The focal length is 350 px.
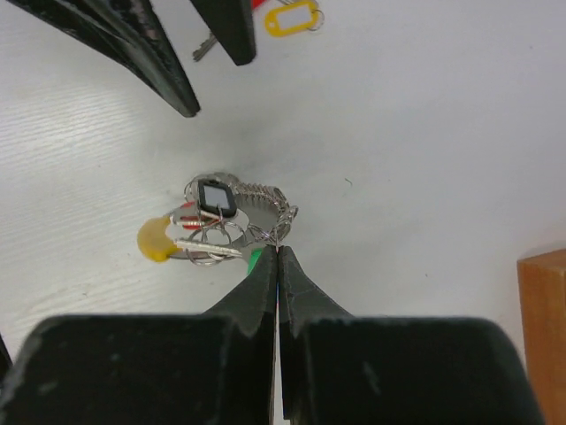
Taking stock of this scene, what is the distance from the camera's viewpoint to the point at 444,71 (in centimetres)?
33.3

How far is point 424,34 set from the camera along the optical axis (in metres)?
0.33

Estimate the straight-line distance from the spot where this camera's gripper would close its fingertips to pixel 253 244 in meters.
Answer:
0.02

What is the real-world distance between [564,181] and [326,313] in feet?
1.40

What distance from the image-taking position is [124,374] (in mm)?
31

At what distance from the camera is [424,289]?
34.3cm

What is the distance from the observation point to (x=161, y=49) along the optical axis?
103 millimetres

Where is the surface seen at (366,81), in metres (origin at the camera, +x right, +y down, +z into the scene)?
(0.077, -0.122, 0.315)

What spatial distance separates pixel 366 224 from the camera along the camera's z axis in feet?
1.06

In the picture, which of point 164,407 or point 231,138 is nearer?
point 164,407

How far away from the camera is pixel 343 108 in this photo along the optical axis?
1.023ft

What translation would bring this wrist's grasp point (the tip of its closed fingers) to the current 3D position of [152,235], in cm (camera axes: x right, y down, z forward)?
(-7.1, -0.5, 4.3)

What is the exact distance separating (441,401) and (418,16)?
37.5 cm

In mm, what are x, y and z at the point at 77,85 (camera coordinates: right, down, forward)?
(-157, -98, 262)

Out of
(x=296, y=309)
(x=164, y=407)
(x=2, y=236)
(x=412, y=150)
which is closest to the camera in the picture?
(x=164, y=407)

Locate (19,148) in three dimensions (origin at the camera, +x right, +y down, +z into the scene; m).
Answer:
(-0.197, -0.049, 0.256)

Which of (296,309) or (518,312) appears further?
(518,312)

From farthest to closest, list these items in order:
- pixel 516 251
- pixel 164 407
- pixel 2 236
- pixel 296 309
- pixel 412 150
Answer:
pixel 516 251 > pixel 412 150 > pixel 2 236 > pixel 296 309 > pixel 164 407

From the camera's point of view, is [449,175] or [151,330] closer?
[151,330]

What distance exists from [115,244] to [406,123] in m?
0.28

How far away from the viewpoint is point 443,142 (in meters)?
0.34

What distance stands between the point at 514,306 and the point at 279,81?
1.116ft

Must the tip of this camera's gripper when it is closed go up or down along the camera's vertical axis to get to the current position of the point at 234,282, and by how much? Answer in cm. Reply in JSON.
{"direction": "down", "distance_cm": 4.3}

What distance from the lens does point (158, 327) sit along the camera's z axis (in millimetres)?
34

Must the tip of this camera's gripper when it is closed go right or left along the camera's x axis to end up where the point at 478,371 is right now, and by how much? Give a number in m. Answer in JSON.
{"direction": "right", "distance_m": 0.020}

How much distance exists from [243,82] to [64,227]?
0.605 ft

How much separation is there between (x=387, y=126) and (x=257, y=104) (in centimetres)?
12.4
